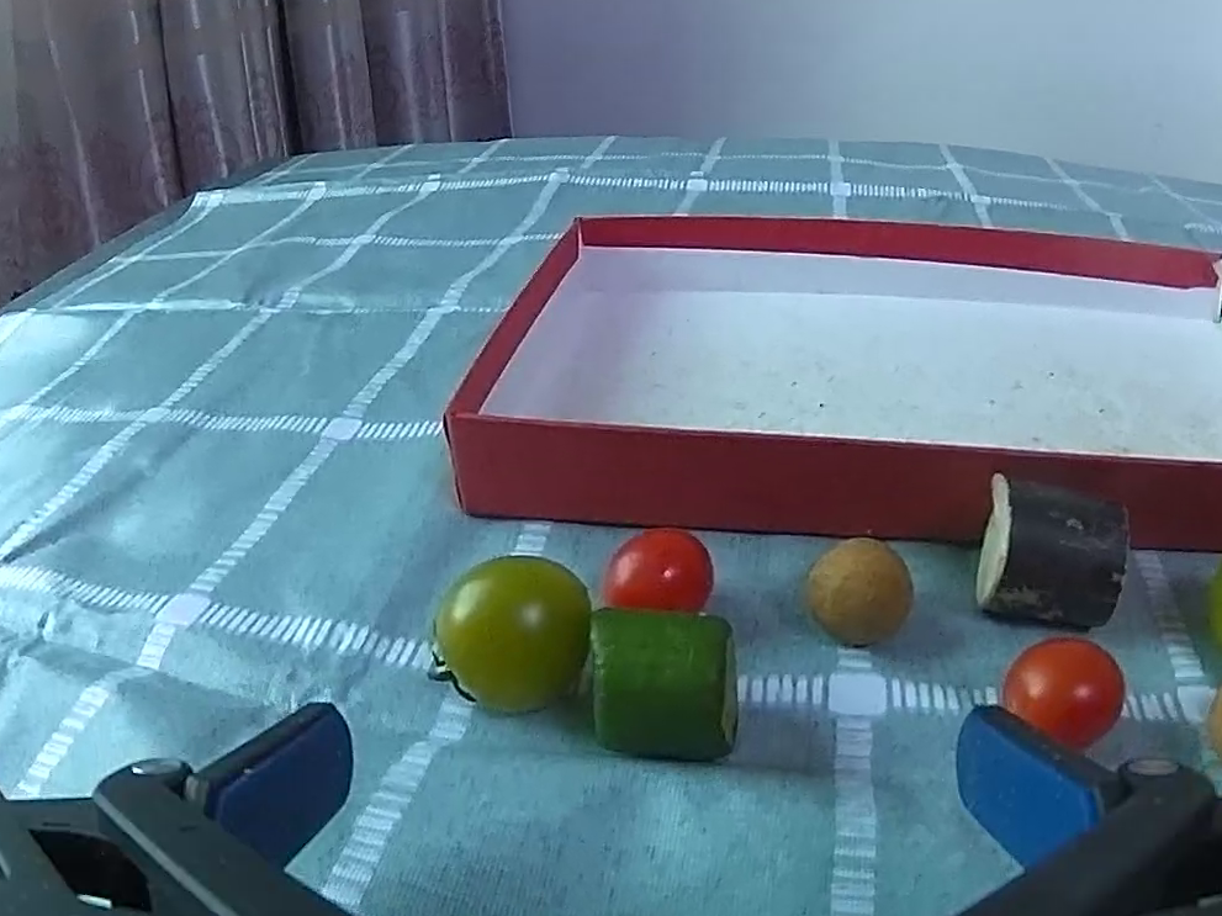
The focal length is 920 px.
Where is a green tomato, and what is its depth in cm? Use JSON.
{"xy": [513, 623], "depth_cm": 19.4}
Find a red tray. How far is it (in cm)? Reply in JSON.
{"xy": [829, 377], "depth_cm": 33.8}
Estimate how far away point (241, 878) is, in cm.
7.2
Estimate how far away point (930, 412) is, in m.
0.32
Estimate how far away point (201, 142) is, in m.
0.86
